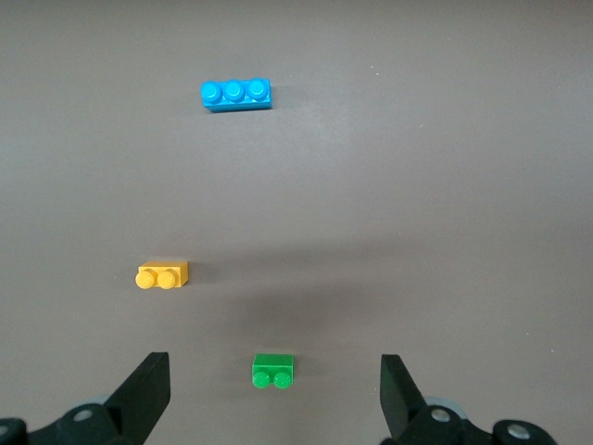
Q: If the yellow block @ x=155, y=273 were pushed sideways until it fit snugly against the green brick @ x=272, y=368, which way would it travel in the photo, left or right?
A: right
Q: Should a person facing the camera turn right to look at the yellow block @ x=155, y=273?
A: yes
